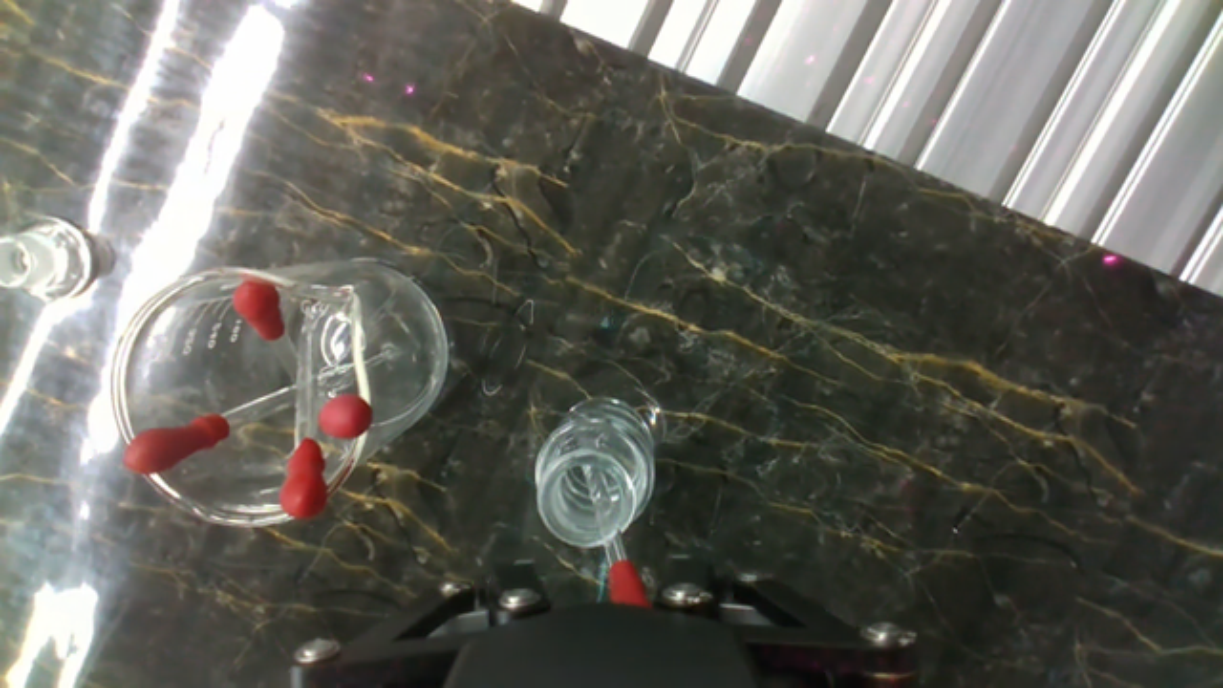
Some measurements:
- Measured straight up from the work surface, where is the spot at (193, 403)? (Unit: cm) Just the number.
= 7.8
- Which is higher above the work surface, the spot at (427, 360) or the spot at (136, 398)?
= spot at (136, 398)
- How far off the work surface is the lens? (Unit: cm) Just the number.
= 37.1
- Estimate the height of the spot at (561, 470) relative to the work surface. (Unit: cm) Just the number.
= 7.2
